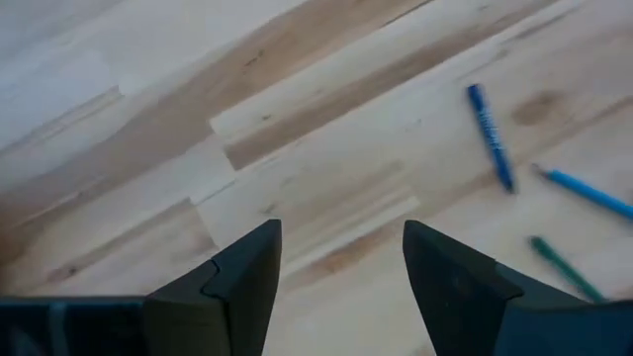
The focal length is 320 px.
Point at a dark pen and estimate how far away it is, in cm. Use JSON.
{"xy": [476, 89], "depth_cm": 23.9}
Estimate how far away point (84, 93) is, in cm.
24.1
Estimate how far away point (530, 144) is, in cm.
24.3
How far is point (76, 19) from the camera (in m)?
0.239
